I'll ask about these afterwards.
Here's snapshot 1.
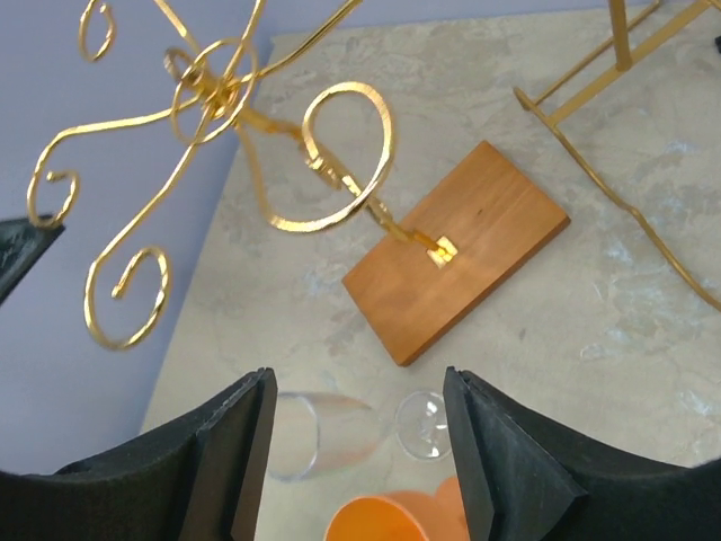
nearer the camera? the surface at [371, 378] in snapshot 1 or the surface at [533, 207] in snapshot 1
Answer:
surface at [533, 207] in snapshot 1
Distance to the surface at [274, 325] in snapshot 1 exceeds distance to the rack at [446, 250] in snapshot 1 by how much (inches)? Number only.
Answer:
4.9
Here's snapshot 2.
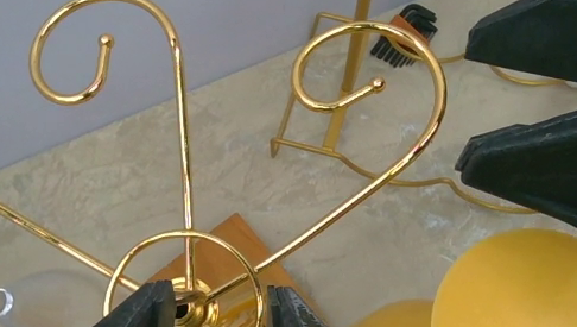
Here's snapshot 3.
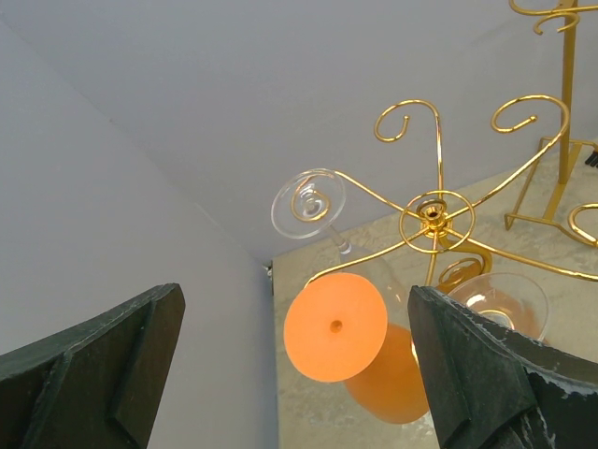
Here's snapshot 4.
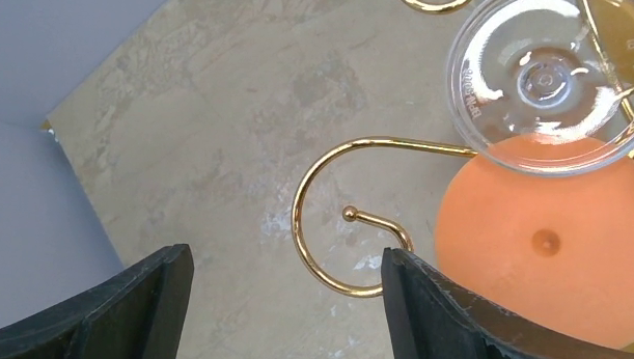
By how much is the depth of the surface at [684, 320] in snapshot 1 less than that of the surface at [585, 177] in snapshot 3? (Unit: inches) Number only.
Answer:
8.6
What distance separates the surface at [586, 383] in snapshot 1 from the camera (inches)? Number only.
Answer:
16.1
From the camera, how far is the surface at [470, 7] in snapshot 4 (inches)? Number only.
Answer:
19.1
